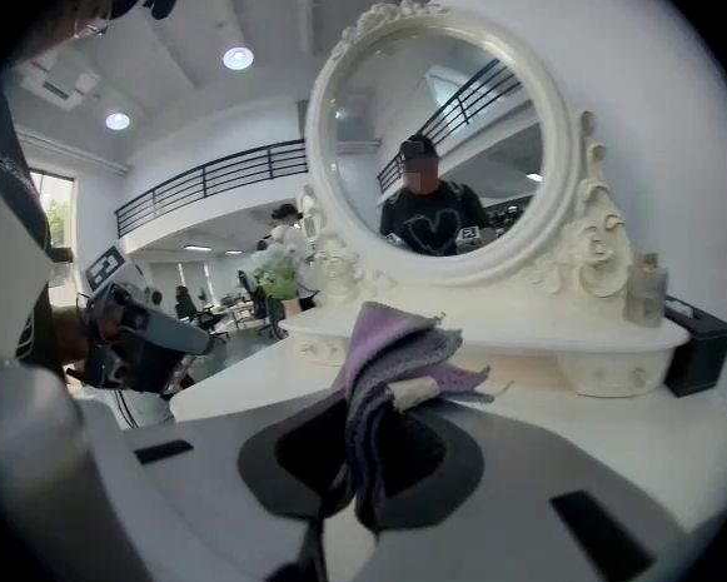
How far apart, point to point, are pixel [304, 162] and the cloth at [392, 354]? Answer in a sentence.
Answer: The real-world distance between pixel [304, 162] and the cloth at [392, 354] is approximately 14.7 feet.
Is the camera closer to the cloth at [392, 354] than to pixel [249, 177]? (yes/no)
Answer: yes
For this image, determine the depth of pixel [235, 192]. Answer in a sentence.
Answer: From the viewpoint of this photo, pixel [235, 192] is 10.3 feet away.
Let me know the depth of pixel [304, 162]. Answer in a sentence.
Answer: The scene depth at pixel [304, 162] is 11.2 feet.
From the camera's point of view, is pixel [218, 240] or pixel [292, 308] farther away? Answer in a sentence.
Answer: Of pixel [292, 308] and pixel [218, 240], the one farther from the camera is pixel [218, 240].
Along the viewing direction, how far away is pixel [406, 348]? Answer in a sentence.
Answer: The scene depth at pixel [406, 348] is 0.3 feet.
